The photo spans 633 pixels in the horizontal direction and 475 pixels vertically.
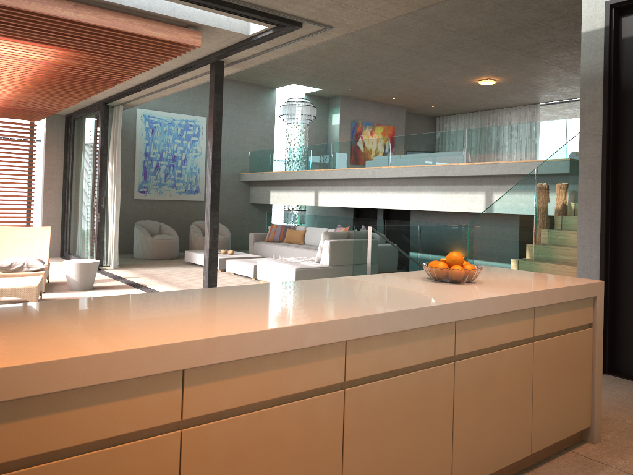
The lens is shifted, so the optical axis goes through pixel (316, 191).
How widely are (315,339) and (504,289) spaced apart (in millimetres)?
1261

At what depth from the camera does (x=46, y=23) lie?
15.5 feet

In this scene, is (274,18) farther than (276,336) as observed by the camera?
Yes

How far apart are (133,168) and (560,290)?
1099 centimetres

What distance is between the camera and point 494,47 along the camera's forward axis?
10335 millimetres

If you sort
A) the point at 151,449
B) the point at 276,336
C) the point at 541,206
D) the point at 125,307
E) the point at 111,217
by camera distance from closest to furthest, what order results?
the point at 151,449 < the point at 276,336 < the point at 125,307 < the point at 541,206 < the point at 111,217

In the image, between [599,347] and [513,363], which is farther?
[599,347]

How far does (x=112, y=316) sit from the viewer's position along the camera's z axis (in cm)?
182

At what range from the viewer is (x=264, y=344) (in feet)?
5.58

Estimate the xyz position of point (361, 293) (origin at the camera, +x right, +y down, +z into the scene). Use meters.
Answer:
(0.20, 0.45, 2.43)

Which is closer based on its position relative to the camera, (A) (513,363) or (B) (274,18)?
(A) (513,363)

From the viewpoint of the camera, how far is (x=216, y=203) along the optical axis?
21.3 feet

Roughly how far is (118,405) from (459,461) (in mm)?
1549

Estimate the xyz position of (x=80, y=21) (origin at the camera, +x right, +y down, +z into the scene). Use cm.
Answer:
(-198, -143, 459)

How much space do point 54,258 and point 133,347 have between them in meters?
10.8

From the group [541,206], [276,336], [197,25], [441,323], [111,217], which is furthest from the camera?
[111,217]

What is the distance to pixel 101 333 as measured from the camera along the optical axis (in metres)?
1.60

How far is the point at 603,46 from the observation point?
4.41 m

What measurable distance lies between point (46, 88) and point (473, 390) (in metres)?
7.22

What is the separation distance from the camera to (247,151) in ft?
46.4

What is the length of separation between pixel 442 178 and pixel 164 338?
8134 millimetres

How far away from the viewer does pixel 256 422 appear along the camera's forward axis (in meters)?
1.70

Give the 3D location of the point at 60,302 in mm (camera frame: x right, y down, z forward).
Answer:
(-953, 412, 2036)
